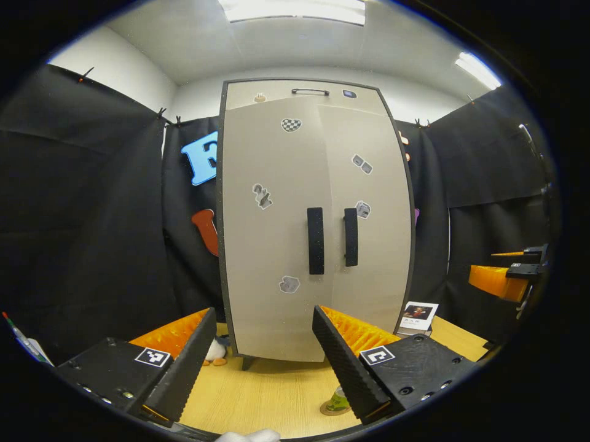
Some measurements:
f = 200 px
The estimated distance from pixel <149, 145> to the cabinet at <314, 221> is 99.2cm.
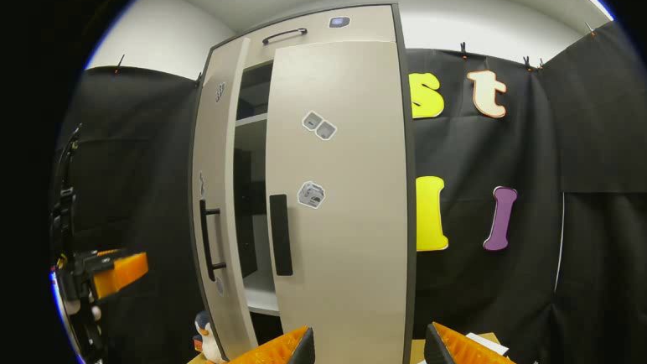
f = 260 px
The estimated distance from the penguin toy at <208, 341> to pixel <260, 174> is 66.8cm.
